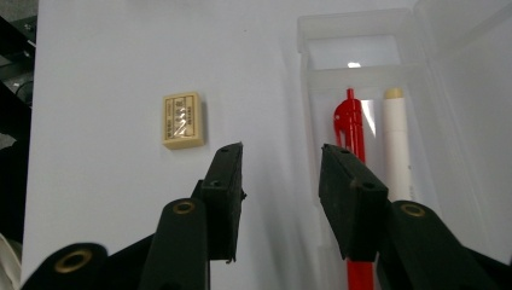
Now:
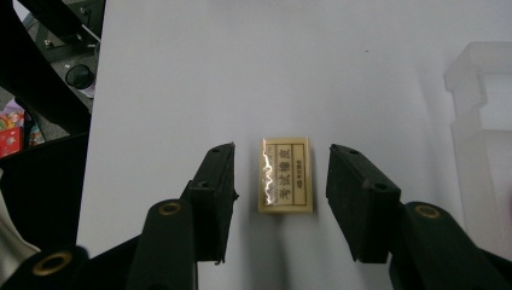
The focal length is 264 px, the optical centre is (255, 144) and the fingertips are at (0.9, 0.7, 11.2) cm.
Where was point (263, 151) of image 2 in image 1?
[164, 104]
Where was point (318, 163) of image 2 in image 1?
[210, 111]
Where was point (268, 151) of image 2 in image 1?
[168, 104]
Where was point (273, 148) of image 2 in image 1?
[171, 101]
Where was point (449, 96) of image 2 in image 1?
[300, 56]
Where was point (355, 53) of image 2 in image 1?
[237, 33]
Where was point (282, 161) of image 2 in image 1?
[178, 109]
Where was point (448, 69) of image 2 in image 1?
[298, 37]
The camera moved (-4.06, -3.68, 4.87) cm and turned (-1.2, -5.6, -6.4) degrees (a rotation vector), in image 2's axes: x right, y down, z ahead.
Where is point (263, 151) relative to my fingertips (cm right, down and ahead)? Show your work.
Same point in image 1: (164, 104)
Lens distortion: small
Without the rotation = (164, 104) rotated by (1.2, 5.6, 6.4) degrees = (197, 91)
Parallax in x = 197 − 263 = -66 px
Pixels from centre = 197 − 255 = -58 px
Depth = (focal length × move right − pixels from centre × move ahead) ÷ parallax = (264 × (-4.06) − (-58) × 4.87) ÷ (-66) = (-1071.84 − (-282.46)) ÷ (-66) = -789.38 ÷ (-66) = 12.0 cm
Right of the camera = (x − centre x) × depth ÷ focal length = (263 − 255) × 12.0 ÷ 264 = 0.4 cm
Down from the camera = (y − centre y) × depth ÷ focal length = (151 − 144) × 12.0 ÷ 264 = 0.3 cm
From the fingertips = (right, down, depth) − fingertips = (0.4, 0.3, 12.0) − (0.9, 0.7, 11.2) = (-0.5, -0.4, 0.8) cm
Between the fingers? maybe
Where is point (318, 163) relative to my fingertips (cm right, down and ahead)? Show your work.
Same point in image 1: (210, 111)
Lens distortion: small
Without the rotation = (210, 111) rotated by (1.2, 5.6, 6.4) degrees = (240, 102)
Parallax in x = 240 − 318 = -78 px
Pixels from centre = 240 − 255 = -15 px
Depth = (focal length × move right − pixels from centre × move ahead) ÷ parallax = (264 × (-4.06) − (-15) × 4.87) ÷ (-78) = (-1071.84 − (-73.05)) ÷ (-78) = -998.79 ÷ (-78) = 12.8 cm
Right of the camera = (x − centre x) × depth ÷ focal length = (318 − 255) × 12.8 ÷ 264 = 3.1 cm
Down from the camera = (y − centre y) × depth ÷ focal length = (163 − 144) × 12.8 ÷ 264 = 0.9 cm
From the fingertips = (right, down, depth) − fingertips = (3.1, 0.9, 12.8) − (0.9, 0.7, 11.2) = (2.2, 0.2, 1.6) cm
Between the fingers? maybe
